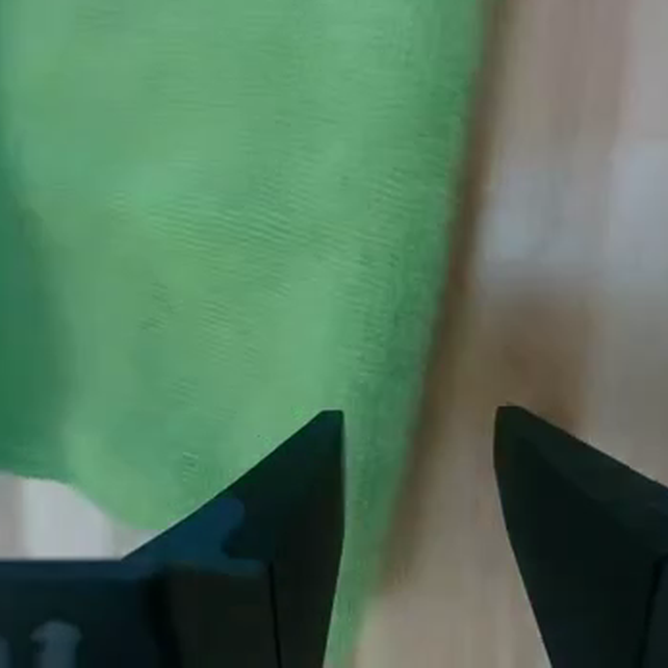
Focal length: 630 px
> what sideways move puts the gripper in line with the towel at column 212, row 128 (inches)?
left 2 inches
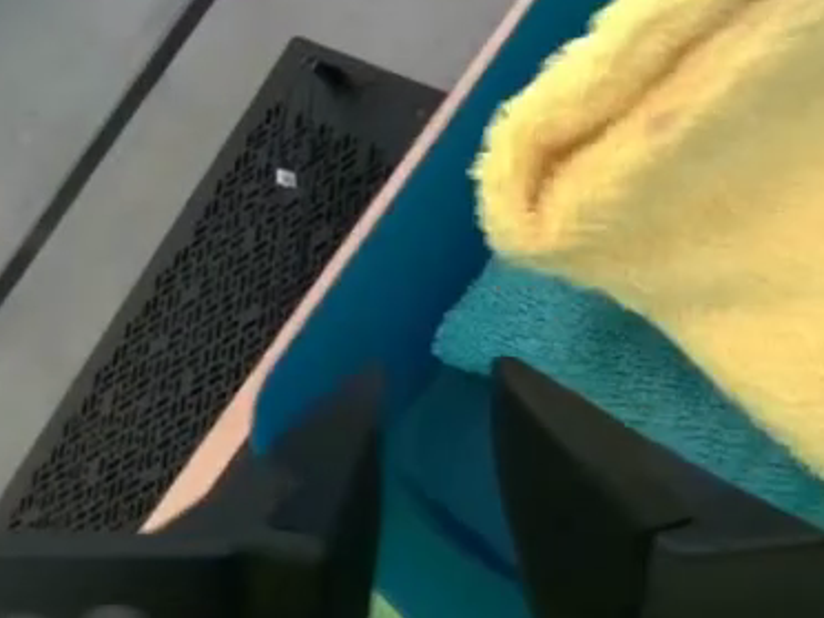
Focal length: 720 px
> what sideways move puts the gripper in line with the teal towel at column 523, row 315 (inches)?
right 1 inch
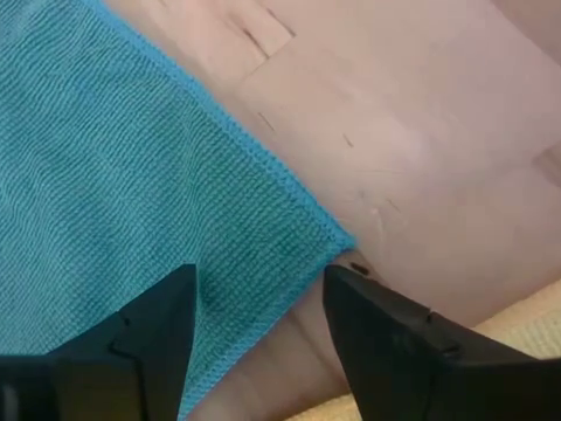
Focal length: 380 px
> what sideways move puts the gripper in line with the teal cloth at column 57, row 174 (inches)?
left 3 inches
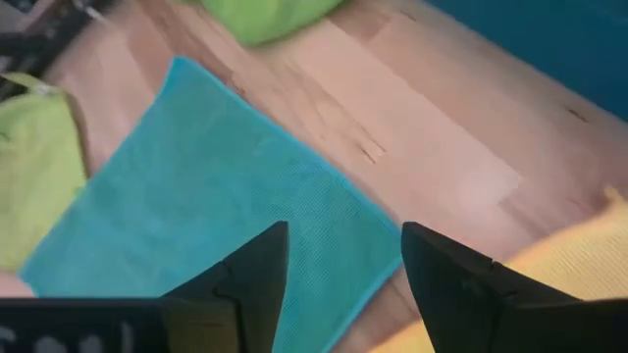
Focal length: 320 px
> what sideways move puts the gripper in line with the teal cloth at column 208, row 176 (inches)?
left 4 inches
